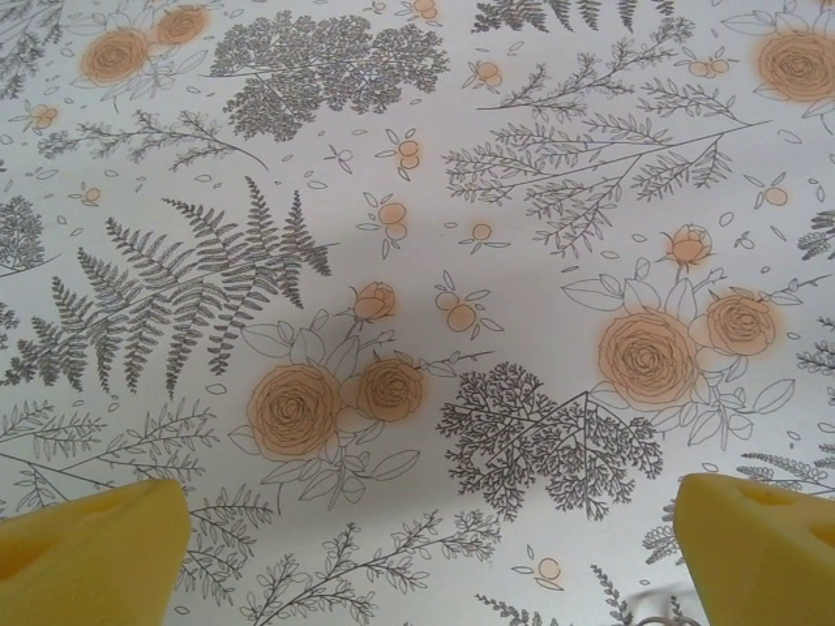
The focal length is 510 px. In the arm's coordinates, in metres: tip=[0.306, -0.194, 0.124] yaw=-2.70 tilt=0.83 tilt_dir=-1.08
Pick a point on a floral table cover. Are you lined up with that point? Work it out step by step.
Floral table cover: pixel (424, 279)
Going straight down, the gripper lands at: (447, 508)
Error right in the picture ≈ -0.008 m
Error up in the picture ≈ 0.096 m
Picture right, in the arm's axes = (cos(yaw), sin(yaw)) = (cos(-2.70), sin(-2.70)) = (-0.904, -0.427)
Picture up, in the arm's axes = (-sin(yaw), cos(yaw)) = (0.427, -0.904)
Move = error right × picture right + error up × picture up = -0.008 × (-0.904, -0.427) + 0.096 × (0.427, -0.904) = (0.048, -0.083) m
Target = tip + move = (0.306, -0.194) + (0.048, -0.083) = (0.354, -0.277) m
Length of the move = √(0.048² + (-0.083)²) = 0.096 m
Lined up (within 0.02 m)? 0.096 ≥ 0.02, so no
